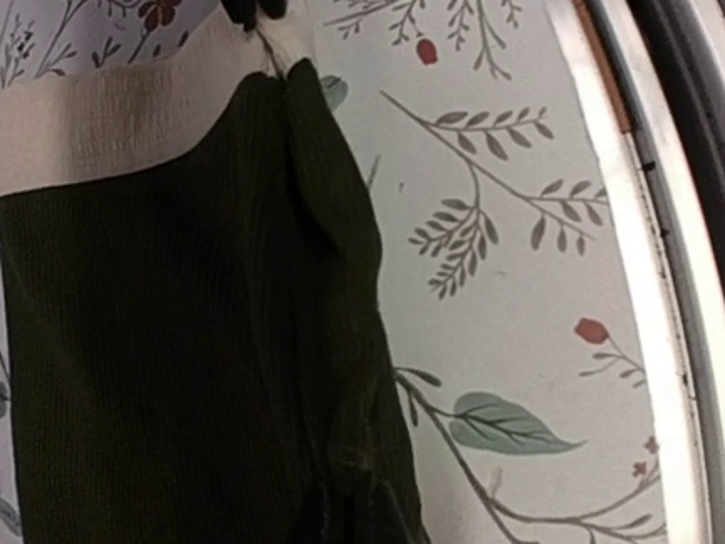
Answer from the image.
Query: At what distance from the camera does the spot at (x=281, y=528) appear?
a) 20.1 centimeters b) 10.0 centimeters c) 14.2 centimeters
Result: c
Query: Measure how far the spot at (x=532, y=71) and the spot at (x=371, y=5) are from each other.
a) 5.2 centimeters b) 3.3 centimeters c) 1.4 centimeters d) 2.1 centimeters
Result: a
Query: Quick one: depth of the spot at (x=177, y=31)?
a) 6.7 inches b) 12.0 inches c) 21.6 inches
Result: a
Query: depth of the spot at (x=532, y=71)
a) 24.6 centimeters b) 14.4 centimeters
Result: b
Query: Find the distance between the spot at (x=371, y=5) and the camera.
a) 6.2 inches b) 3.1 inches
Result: a
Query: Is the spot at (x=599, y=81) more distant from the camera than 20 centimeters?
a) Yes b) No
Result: b
